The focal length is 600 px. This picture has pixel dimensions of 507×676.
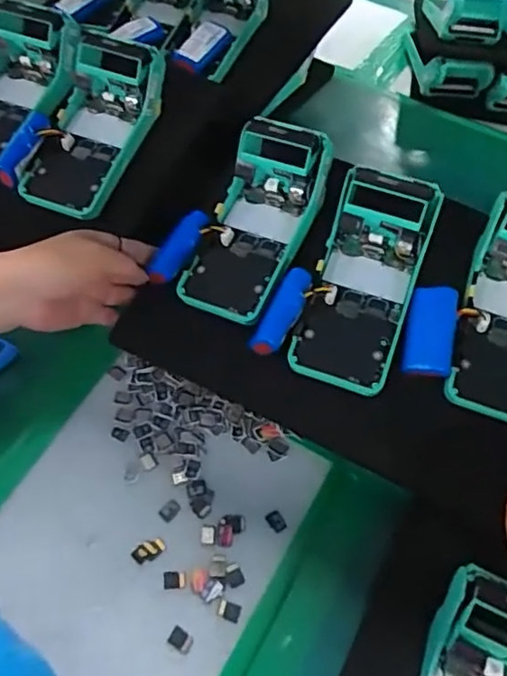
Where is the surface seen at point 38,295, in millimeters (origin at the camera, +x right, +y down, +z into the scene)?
(-152, -31, 427)

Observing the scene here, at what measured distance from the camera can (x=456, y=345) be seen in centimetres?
44.4

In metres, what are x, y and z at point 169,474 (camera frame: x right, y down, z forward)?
(-0.064, 0.103, 0.472)

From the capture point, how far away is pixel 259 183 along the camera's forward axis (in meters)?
0.512

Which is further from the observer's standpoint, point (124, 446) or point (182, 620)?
point (124, 446)

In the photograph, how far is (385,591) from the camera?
42.9cm

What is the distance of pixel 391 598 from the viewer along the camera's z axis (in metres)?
0.427

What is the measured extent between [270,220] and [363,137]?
0.999 feet

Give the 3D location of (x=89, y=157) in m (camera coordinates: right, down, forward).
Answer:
(-0.151, -0.167, 0.543)

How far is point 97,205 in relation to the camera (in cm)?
53.0

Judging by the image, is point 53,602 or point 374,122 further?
point 374,122

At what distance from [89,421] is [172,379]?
0.074 meters

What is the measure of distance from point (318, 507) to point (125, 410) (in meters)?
0.171

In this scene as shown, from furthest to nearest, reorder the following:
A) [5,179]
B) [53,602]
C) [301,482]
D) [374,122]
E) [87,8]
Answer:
[374,122] > [87,8] > [5,179] > [301,482] > [53,602]

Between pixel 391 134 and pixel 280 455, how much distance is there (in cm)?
46.5

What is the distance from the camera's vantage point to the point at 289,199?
0.512m

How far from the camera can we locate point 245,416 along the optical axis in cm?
49.9

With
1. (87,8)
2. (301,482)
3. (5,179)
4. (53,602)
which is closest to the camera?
(53,602)

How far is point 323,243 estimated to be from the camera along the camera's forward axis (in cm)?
47.4

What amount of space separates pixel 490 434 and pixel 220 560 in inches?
8.37

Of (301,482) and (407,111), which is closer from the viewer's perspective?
(301,482)

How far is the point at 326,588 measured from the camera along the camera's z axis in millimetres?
436

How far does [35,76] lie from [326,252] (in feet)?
1.147
